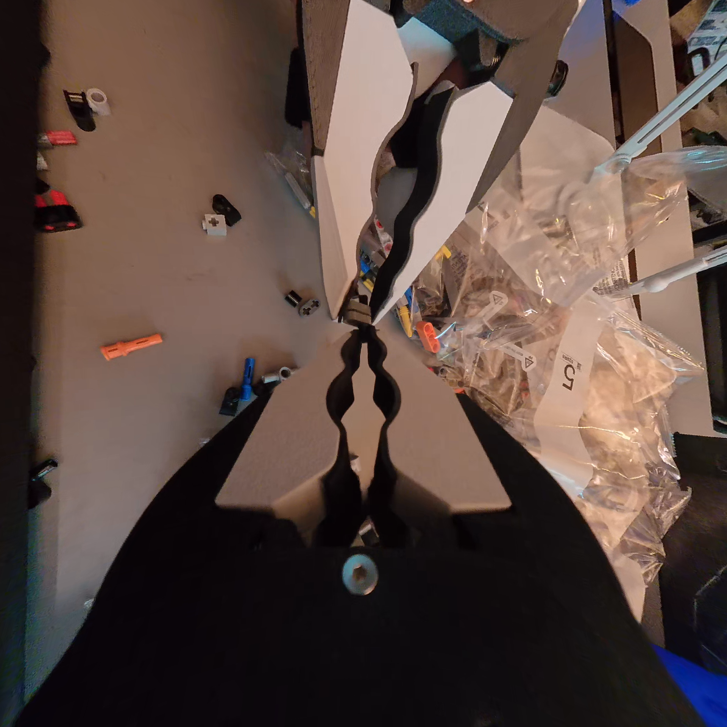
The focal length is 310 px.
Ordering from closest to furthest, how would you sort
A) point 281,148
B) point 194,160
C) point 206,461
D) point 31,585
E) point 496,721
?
1. point 496,721
2. point 206,461
3. point 31,585
4. point 194,160
5. point 281,148

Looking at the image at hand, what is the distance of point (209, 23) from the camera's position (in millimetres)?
178

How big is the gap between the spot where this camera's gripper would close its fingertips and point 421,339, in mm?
65

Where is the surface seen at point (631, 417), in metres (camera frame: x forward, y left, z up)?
(0.273, -0.239, -0.049)

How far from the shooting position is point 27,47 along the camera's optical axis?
133 millimetres

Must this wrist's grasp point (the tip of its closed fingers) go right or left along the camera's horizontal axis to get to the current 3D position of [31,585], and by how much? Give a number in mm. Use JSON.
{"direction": "left", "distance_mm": 142}

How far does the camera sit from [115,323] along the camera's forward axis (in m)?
0.15

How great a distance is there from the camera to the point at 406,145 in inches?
5.37

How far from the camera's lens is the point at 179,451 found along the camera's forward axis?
15.7 cm

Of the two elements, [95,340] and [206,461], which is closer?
[206,461]

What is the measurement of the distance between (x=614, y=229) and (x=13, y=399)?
42.3 cm

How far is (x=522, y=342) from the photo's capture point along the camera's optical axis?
0.23 meters

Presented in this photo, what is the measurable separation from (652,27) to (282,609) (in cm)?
75.8

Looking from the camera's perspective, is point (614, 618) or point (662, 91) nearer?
point (614, 618)

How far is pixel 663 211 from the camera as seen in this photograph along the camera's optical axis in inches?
9.07

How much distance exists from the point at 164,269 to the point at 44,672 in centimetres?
18.6

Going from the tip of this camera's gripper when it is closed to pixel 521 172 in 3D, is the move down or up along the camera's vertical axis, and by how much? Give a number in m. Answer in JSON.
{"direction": "up", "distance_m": 0.162}

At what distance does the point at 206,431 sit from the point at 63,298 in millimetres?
89

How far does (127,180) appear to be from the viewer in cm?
15.6

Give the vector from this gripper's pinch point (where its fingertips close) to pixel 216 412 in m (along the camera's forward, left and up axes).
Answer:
(0.013, 0.081, -0.041)

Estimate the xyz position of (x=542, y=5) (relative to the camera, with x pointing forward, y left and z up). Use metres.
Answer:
(0.099, -0.058, 0.117)

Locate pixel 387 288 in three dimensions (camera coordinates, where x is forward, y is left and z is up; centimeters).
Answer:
(14.1, -1.1, 3.5)

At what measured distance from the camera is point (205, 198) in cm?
17.1

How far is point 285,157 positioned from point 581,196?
11.05 inches

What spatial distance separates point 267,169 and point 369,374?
0.14m

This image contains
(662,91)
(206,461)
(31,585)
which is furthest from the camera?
(662,91)
